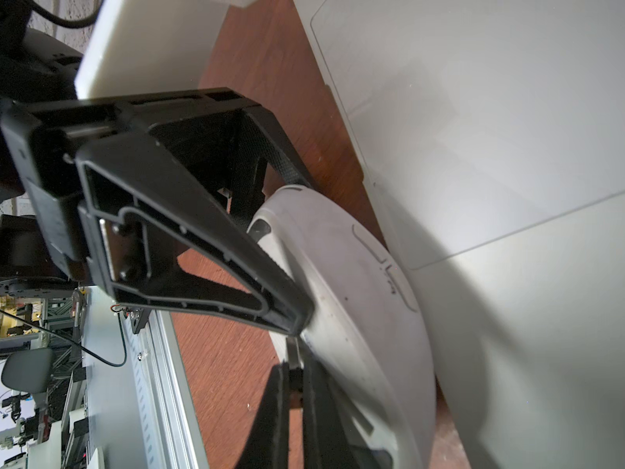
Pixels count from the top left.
Of the grey-white mouse at (361, 303) and the surface at (3, 263), the more remote from the camera is the surface at (3, 263).
Measured from the camera, the farther of the wireless mouse receiver at (295, 376) and the surface at (86, 284) is the surface at (86, 284).
From the lens, the surface at (152, 387) is about 31.4 centimeters away.
The 3D distance between the surface at (3, 263) and the grey-white mouse at (361, 303) comes to 41.0 centimeters.
